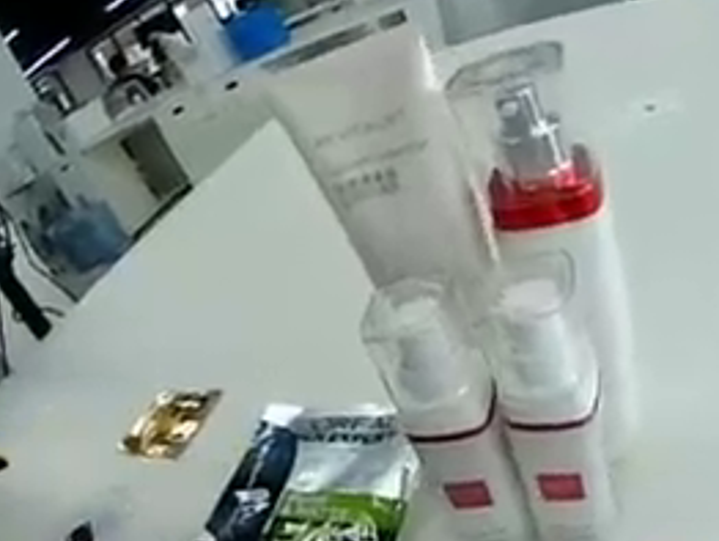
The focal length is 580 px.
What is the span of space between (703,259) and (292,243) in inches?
15.02

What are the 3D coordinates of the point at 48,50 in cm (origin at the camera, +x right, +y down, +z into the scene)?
(-299.7, -224.8, 482.6)

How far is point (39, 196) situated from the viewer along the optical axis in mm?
3446

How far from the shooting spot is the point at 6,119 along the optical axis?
3521 mm

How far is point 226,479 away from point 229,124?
9.042 feet

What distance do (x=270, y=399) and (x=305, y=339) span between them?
59 millimetres

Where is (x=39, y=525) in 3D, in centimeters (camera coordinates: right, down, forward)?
(-22.4, 18.1, 33.5)

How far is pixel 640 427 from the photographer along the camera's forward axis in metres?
0.230

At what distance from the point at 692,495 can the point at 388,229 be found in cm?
16.1

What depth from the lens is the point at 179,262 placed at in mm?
671

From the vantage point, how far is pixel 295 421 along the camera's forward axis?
0.331 m

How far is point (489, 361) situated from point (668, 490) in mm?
114

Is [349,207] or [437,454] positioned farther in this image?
[349,207]

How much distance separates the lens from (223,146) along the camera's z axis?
2.954 metres

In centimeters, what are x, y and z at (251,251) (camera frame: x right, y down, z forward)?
(-11.3, -2.1, 59.8)

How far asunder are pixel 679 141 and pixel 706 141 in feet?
0.082

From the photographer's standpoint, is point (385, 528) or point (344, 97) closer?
point (344, 97)

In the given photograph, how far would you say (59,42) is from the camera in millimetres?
4837

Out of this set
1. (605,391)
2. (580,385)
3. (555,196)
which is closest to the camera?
(580,385)

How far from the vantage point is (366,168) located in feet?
0.634

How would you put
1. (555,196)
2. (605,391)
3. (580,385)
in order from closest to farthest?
(580,385) < (555,196) < (605,391)

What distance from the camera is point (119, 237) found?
11.209ft
